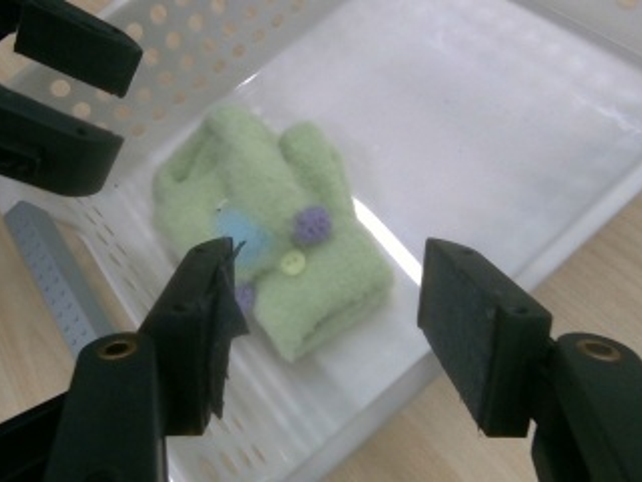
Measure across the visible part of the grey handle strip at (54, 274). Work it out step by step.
Actual size: about 1.5 cm
Opposite edges: (37, 284), (76, 264)
Size in the image = sqrt((76 - 37)^2 + (284 - 264)^2) = 44 px
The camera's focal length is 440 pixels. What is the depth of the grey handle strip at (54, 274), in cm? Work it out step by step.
Depth = focal length * actual size / size in the image = 440 * 1.5 / 44 = 15.0 cm
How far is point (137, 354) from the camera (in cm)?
6.6
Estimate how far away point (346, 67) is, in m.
0.26
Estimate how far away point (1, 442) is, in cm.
5.9
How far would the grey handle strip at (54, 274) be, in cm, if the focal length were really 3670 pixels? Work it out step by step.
Depth = focal length * actual size / size in the image = 3670 * 1.5 / 44 = 125.1 cm
